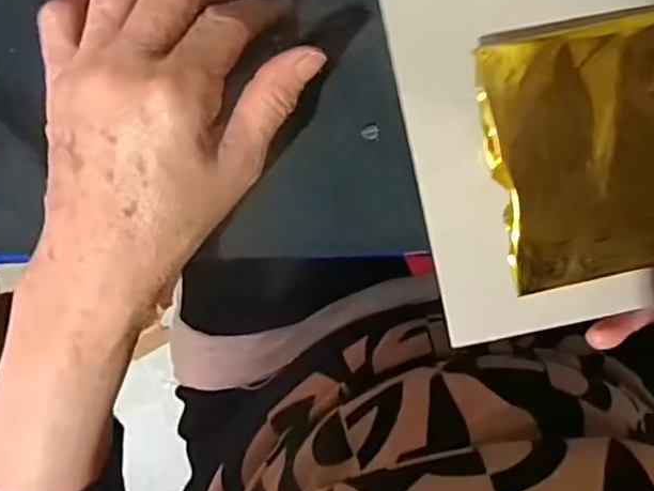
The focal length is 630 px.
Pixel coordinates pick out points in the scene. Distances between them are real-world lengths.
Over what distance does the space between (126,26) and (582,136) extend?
193mm

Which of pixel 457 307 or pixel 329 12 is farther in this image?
pixel 329 12

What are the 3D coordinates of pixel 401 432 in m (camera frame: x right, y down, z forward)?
(0.040, 0.092, 0.334)

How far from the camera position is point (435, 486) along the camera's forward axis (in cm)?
26.3

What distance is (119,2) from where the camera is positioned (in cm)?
25.7

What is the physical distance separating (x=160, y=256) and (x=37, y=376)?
0.235 feet

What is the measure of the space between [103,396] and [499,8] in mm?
239

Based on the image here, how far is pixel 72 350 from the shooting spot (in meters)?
0.27

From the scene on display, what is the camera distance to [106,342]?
0.28 metres

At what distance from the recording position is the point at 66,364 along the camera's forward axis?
0.28 m

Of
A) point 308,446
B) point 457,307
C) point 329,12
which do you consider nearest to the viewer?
point 457,307

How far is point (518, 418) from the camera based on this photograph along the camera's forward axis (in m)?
0.31

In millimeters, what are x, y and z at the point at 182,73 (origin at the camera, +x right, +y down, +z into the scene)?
(-55, -68, 244)

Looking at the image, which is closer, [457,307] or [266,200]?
[457,307]

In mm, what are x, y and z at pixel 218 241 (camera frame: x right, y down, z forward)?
(-54, -5, 338)

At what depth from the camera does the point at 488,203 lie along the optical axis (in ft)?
0.89

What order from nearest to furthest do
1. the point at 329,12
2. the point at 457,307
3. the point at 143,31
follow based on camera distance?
the point at 143,31 → the point at 457,307 → the point at 329,12

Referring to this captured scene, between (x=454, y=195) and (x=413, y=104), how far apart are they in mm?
45

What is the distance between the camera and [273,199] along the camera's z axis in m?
0.33

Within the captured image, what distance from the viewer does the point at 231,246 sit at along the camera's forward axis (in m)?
0.34

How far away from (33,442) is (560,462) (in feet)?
0.72

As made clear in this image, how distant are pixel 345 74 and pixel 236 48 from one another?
2.88 inches

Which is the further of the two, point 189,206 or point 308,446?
point 308,446
